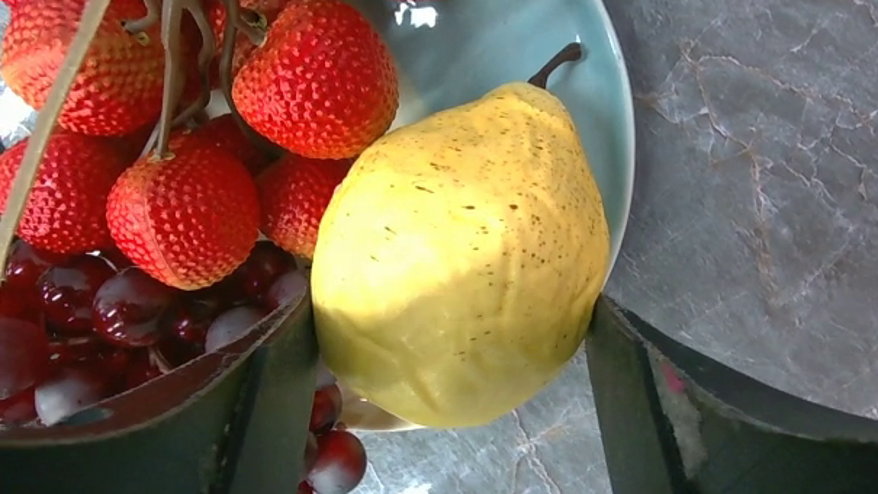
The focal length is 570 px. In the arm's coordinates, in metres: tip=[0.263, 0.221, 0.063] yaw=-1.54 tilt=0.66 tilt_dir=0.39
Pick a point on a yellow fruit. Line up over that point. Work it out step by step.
Yellow fruit: at (465, 257)
Going straight down, the gripper lands at: (454, 308)
Gap right in the image ~ 0.010 m
Gap up in the image ~ 0.023 m
Image right, in the arm's axes = (cos(yaw), sin(yaw)) = (cos(-1.54), sin(-1.54)) = (0.031, -1.000)
Image up, in the arm's axes = (-sin(yaw), cos(yaw)) = (1.000, 0.031)
Move = gap right * image right + gap up * image up = 0.010 * (0.031, -1.000) + 0.023 * (1.000, 0.031) = (0.023, -0.009) m
Goal = tip + move = (0.263, 0.221) + (0.023, -0.009) = (0.286, 0.212) m
Length of the move = sqrt(0.023**2 + (-0.009)**2) = 0.025 m
Lined up to begin with (within 0.02 m)? 0.025 >= 0.02, so no
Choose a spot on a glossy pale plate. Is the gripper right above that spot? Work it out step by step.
Glossy pale plate: at (537, 10)
Going straight down, the gripper lands at: (454, 308)
Gap right in the image ~ 0.015 m
Gap up in the image ~ 0.078 m
Image right, in the arm's axes = (cos(yaw), sin(yaw)) = (cos(-1.54), sin(-1.54)) = (0.031, -1.000)
Image up, in the arm's axes = (-sin(yaw), cos(yaw)) = (1.000, 0.031)
Move = gap right * image right + gap up * image up = 0.015 * (0.031, -1.000) + 0.078 * (1.000, 0.031) = (0.078, -0.013) m
Goal = tip + move = (0.263, 0.221) + (0.078, -0.013) = (0.341, 0.208) m
Length of the move = sqrt(0.078**2 + (-0.013)**2) = 0.079 m
Lined up (within 0.02 m)? 0.079 >= 0.02, so no
